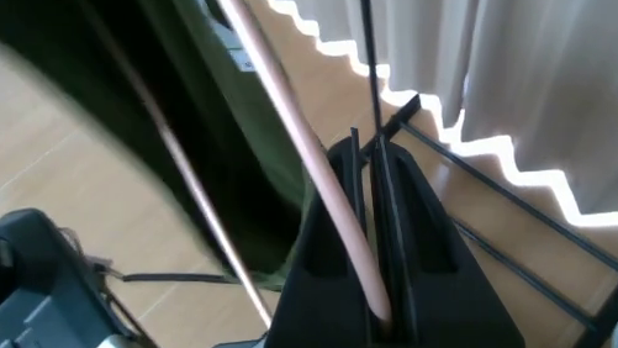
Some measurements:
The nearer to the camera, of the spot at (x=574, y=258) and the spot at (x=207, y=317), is the spot at (x=574, y=258).
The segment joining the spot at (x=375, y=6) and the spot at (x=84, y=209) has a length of 113.4 cm.
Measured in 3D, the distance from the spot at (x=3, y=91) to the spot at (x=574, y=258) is 215.8 cm.
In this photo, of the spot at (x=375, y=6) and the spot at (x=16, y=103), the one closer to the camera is the spot at (x=375, y=6).
